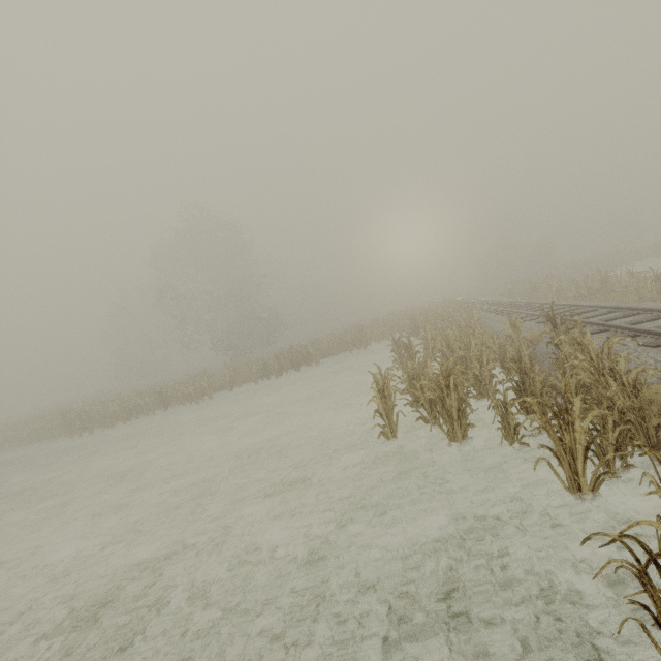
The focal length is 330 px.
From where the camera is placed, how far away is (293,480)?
309 inches

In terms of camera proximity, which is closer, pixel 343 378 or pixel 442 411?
pixel 442 411

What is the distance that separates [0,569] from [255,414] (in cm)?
881

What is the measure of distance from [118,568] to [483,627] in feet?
21.2

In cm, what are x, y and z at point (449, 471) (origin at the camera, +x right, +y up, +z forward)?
(235, -278, 652)

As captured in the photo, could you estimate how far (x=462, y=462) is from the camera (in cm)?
672

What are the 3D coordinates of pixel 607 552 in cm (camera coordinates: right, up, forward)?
(333, -266, 397)

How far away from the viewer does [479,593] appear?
3.89 metres

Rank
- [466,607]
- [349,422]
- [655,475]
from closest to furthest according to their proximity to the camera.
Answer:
[466,607], [655,475], [349,422]

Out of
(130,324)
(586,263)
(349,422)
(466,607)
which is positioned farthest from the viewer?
(130,324)

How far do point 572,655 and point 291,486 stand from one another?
552 cm

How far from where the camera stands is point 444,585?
4117 mm

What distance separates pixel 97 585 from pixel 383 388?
6639 millimetres

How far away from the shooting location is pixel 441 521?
5.23 meters

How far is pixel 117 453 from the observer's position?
14734mm

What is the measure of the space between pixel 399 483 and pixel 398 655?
3.18 meters

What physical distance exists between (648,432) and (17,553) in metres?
13.3

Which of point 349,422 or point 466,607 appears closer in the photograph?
point 466,607

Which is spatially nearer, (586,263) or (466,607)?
(466,607)

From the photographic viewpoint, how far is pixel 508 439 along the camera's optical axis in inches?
240

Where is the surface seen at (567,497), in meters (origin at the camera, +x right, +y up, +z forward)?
(3.60, -2.53, 5.02)
